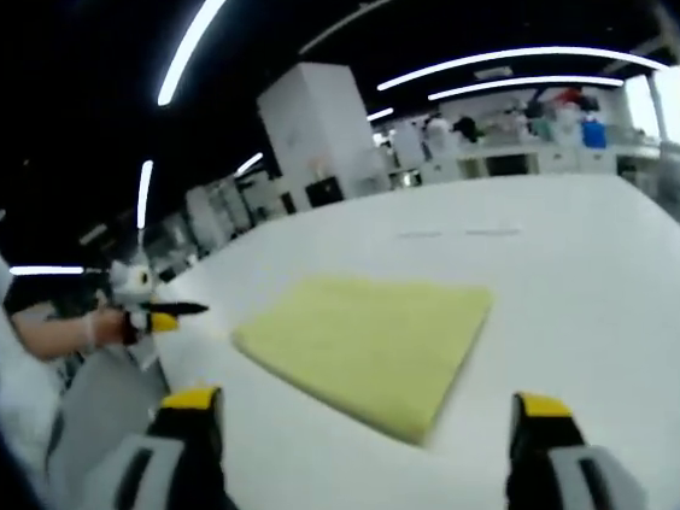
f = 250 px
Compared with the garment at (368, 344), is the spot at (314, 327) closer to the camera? No.
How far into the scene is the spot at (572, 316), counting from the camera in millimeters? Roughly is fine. 179 mm.
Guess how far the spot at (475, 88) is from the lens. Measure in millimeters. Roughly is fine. 4864 mm.
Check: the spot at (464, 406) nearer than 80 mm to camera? No.
